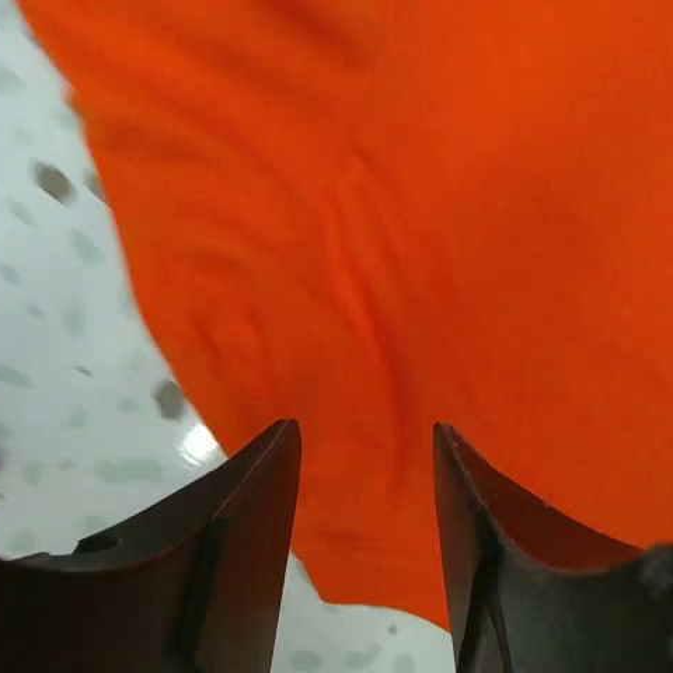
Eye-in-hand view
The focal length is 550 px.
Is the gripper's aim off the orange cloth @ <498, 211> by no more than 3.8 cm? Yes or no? No.
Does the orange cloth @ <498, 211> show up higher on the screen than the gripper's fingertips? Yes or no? Yes.
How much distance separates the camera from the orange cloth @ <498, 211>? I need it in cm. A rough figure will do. 25
